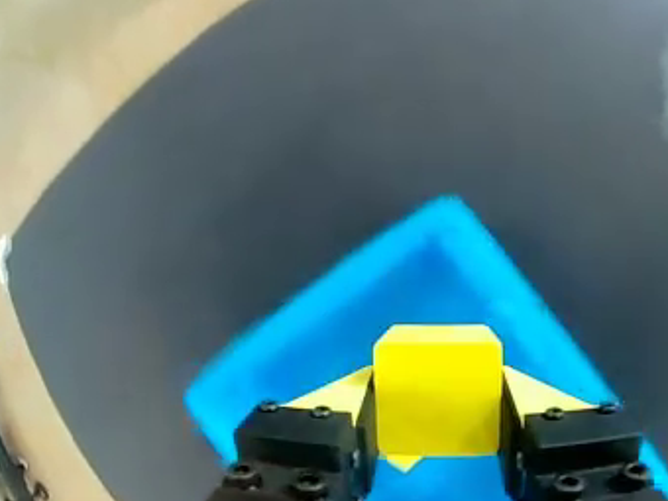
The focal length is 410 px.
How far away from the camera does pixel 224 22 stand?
0.930 feet

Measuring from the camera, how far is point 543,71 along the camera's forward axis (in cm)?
23.2

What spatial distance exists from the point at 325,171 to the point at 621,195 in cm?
19.4

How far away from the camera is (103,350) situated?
290mm

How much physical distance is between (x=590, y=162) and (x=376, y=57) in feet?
0.522

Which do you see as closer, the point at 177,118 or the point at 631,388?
the point at 631,388

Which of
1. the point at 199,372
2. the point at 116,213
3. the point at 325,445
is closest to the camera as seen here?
the point at 325,445

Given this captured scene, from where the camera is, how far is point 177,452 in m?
0.274

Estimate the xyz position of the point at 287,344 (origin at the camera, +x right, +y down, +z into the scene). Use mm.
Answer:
(-23, 44, 190)

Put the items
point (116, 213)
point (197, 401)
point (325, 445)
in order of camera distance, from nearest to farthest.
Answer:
point (325, 445) → point (197, 401) → point (116, 213)

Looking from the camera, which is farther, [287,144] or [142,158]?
[142,158]

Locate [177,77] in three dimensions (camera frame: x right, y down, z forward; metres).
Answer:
(-0.129, -0.128, 0.288)

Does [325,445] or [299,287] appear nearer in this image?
[325,445]

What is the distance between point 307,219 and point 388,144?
0.225 feet

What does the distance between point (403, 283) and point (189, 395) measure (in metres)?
0.138

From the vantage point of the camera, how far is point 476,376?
0.324ft

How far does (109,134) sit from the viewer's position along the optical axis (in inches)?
11.80

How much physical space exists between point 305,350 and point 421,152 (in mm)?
143

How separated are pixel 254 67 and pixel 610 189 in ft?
0.851

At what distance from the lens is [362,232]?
0.251m

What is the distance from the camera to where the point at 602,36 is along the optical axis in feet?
0.729

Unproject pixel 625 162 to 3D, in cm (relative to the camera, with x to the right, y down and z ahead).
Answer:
(18.8, -5.7, 21.7)

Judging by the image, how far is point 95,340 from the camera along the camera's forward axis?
29.2 cm
